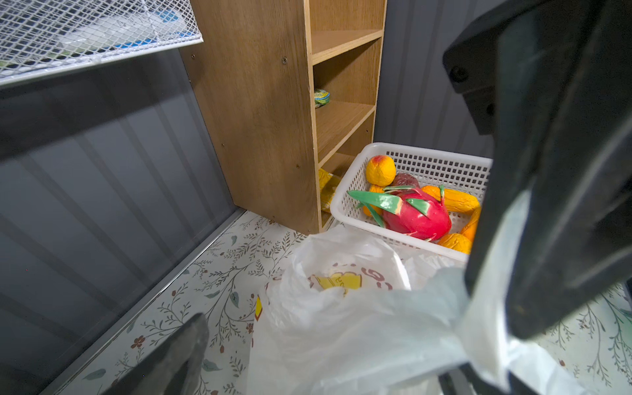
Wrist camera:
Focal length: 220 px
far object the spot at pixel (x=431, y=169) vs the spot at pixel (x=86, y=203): the spot at pixel (x=431, y=169)
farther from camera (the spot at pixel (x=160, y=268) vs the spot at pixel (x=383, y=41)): the spot at pixel (x=383, y=41)
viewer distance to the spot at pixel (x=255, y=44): 12 inches
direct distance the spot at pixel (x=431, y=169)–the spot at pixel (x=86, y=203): 25 inches
